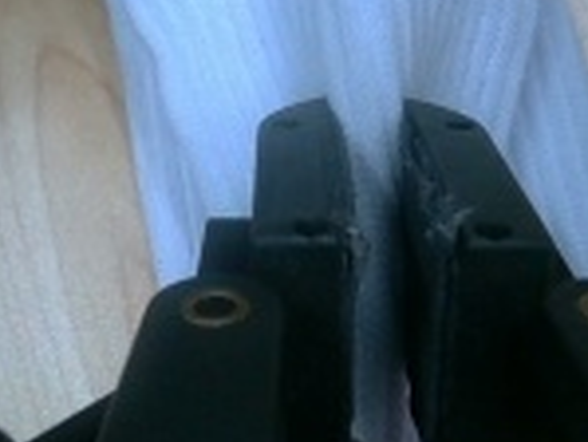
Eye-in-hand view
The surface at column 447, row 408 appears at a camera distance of 0.08 metres.
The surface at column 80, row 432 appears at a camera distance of 0.07 metres.
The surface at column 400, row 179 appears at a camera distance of 0.10 metres.
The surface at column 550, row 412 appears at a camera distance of 0.07 metres.
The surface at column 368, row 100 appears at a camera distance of 0.10 metres.
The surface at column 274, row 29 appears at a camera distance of 0.11 metres.
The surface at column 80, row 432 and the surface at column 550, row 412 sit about 0.04 metres from each other.
